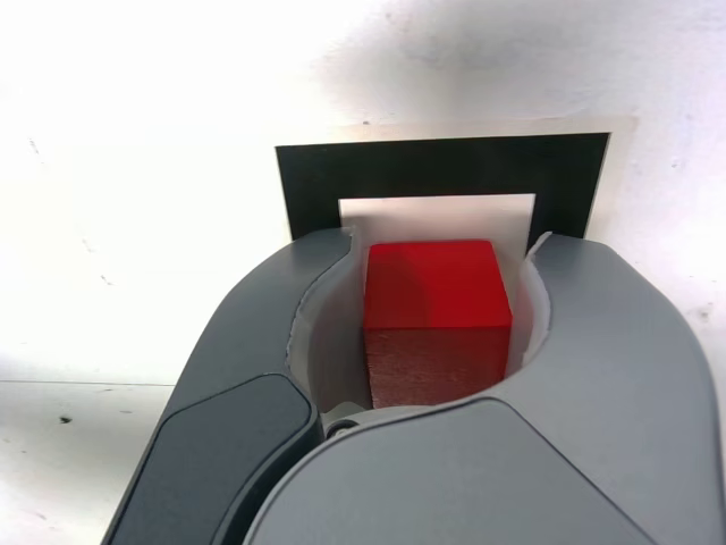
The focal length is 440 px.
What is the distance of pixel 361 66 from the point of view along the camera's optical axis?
12.0 cm

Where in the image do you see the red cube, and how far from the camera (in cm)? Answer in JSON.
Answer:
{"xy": [437, 318], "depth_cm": 12.3}

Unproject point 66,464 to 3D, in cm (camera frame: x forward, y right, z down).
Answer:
(25.6, -17.1, 11.2)

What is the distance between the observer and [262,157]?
0.137m

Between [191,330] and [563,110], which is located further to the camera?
[191,330]

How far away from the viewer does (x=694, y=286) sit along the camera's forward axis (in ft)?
0.498

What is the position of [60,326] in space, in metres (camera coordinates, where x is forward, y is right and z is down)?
(0.188, -0.128, 0.023)

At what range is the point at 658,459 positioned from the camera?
56mm

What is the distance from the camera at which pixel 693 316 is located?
0.159 metres

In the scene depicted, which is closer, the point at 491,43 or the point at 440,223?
the point at 491,43

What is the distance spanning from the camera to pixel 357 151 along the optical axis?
0.134 metres

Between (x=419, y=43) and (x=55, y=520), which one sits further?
(x=55, y=520)

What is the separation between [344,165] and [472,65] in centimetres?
4.6

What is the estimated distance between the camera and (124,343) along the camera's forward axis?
0.628 ft

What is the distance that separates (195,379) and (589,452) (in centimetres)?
6.4

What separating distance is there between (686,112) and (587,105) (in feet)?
0.089

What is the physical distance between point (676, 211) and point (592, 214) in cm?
2.5

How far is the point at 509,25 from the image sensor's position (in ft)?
0.367
